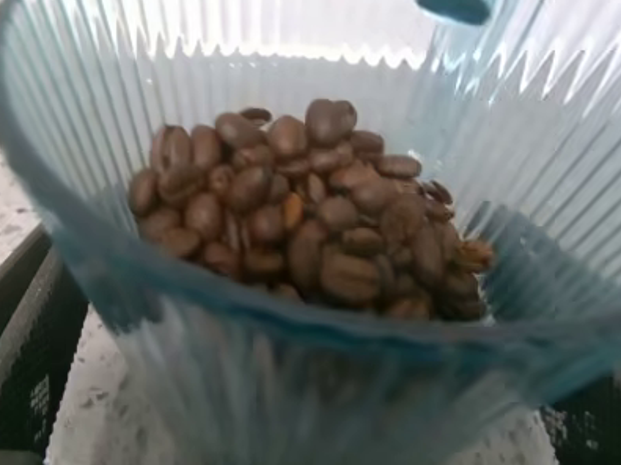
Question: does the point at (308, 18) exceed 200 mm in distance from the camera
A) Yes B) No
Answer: B

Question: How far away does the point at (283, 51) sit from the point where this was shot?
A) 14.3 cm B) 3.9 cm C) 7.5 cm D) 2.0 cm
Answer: A

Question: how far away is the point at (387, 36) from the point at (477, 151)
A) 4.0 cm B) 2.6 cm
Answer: A

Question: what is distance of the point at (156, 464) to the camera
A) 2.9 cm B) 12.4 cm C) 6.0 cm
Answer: B

